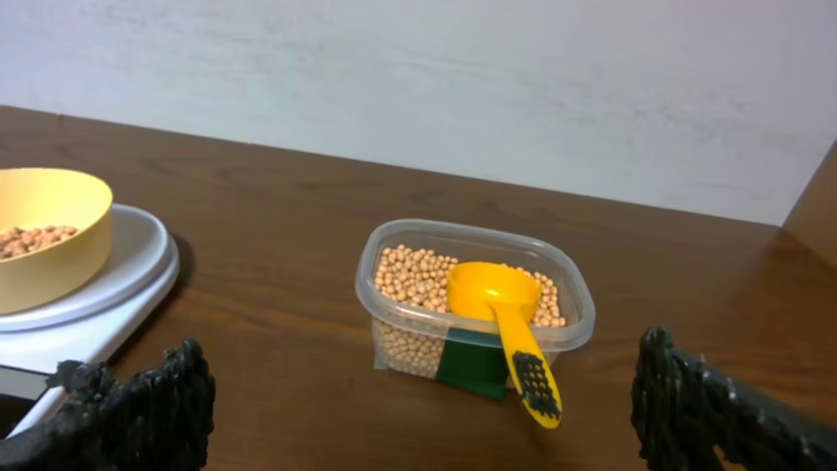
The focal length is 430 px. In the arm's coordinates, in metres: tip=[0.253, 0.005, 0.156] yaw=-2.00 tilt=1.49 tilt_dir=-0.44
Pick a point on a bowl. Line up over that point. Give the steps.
Bowl: pixel (50, 196)
Going straight down, the gripper lands: below the image
Error right in the image ≈ -0.264 m
Error up in the image ≈ 0.217 m
Image right, in the arm's axes = (cos(yaw), sin(yaw)) = (cos(-2.00), sin(-2.00)) = (-0.416, -0.909)
Image up, in the arm's axes = (-sin(yaw), cos(yaw)) = (0.909, -0.416)
Move = error right · image right + error up · image up = -0.264 · (-0.416, -0.909) + 0.217 · (0.909, -0.416) = (0.307, 0.150) m
New position = tip + move = (0.253, 0.005) + (0.307, 0.150) = (0.560, 0.155) m
Length of the move = √(0.307² + 0.150²) = 0.342 m
Lined up to begin with (within 0.02 m)? 0.342 ≥ 0.02, so no
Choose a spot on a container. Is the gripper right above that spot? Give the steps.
Container: pixel (408, 326)
Going straight down, the gripper lands: below the image
Error right in the image ≈ 0.007 m
Error up in the image ≈ 0.131 m
Image right, in the arm's axes = (cos(yaw), sin(yaw)) = (cos(-2.00), sin(-2.00)) = (-0.416, -0.909)
Image up, in the arm's axes = (-sin(yaw), cos(yaw)) = (0.909, -0.416)
Move = error right · image right + error up · image up = 0.007 · (-0.416, -0.909) + 0.131 · (0.909, -0.416) = (0.116, -0.061) m
New position = tip + move = (0.253, 0.005) + (0.116, -0.061) = (0.369, -0.056) m
Length of the move = √(0.116² + (-0.061)²) = 0.131 m
Lined up (within 0.02 m)? 0.131 ≥ 0.02, so no
